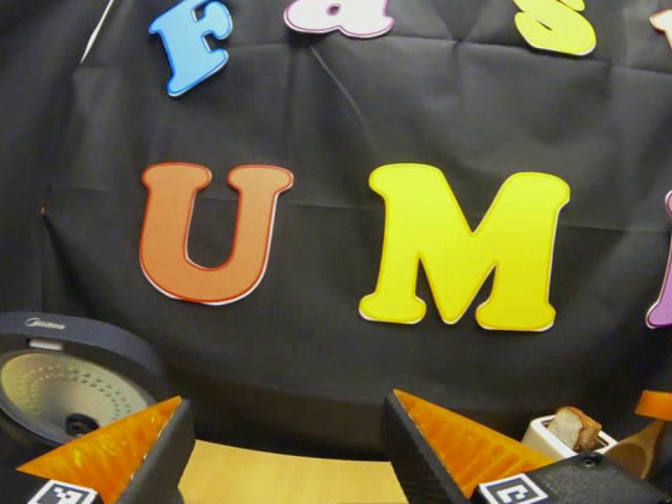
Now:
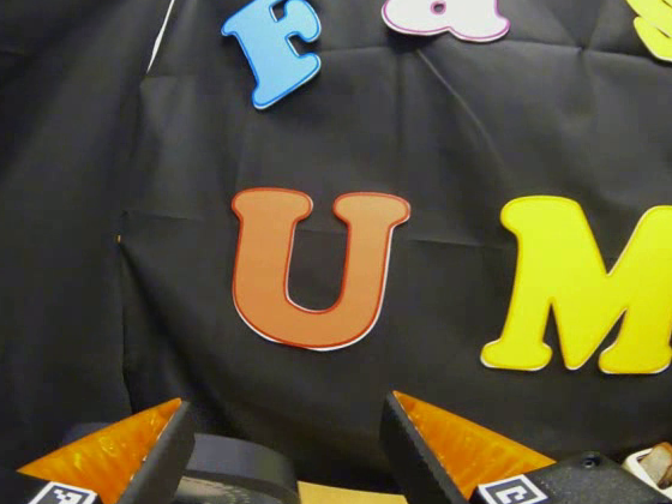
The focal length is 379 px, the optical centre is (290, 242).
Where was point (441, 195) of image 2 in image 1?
[321, 165]
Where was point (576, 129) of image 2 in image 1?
[444, 108]
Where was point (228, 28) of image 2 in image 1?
[155, 26]
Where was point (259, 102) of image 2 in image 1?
[173, 90]
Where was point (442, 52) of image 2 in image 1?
[331, 47]
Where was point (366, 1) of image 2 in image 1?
[275, 4]
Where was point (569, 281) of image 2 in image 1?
[435, 238]
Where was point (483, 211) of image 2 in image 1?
[356, 178]
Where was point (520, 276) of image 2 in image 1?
[388, 234]
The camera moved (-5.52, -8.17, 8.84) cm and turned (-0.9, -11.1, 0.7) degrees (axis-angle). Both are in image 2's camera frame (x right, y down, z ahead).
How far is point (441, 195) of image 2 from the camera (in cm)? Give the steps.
In image 1: (321, 165)
Lens distortion: too large to triangulate
Depth by eye ≈ 53.2 cm
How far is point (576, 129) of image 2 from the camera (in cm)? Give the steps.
In image 1: (444, 108)
Lens distortion: too large to triangulate
Depth by eye ≈ 40.9 cm
